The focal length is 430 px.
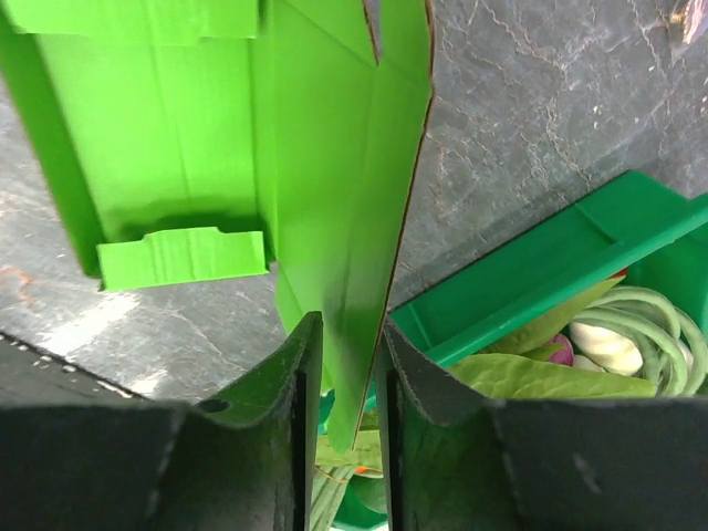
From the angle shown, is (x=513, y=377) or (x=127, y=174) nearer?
(x=127, y=174)

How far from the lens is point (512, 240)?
0.957ft

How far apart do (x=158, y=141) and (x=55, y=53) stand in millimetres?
45

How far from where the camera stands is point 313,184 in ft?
0.456

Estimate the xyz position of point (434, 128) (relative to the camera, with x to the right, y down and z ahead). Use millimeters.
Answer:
(42, -70, 221)

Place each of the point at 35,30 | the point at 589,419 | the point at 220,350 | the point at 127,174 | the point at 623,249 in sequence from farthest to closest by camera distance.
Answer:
the point at 220,350 > the point at 623,249 > the point at 127,174 > the point at 35,30 > the point at 589,419

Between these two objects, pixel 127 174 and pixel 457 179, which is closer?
pixel 127 174

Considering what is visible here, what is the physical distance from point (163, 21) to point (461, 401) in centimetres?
15.0

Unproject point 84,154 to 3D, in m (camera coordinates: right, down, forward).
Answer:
(-0.112, -0.047, 0.180)

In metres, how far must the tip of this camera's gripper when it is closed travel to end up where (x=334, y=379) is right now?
0.025

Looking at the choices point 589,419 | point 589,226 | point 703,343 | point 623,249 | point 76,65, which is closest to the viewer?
point 589,419

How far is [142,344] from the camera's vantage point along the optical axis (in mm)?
269

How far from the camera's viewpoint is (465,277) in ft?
0.959

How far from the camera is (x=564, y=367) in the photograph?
0.776 ft

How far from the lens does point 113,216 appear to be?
201 mm

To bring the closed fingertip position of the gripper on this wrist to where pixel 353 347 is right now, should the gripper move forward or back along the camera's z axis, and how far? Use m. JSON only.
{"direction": "back", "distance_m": 0.019}

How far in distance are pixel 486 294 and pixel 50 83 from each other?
0.243 metres

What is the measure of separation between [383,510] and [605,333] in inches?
9.80

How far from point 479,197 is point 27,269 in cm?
24.8

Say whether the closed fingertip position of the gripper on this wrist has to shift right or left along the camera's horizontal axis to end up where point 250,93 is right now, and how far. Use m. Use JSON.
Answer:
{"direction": "left", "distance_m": 0.041}

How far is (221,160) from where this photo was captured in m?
0.199

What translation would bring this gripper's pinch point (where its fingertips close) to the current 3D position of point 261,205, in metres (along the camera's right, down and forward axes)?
(-0.043, -0.049, 0.066)

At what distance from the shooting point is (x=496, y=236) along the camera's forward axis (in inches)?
11.36

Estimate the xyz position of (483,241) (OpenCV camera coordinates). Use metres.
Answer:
(0.088, -0.016, 0.289)

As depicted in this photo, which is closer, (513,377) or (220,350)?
(513,377)

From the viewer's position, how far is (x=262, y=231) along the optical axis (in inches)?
8.82

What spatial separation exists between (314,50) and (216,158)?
9.7cm
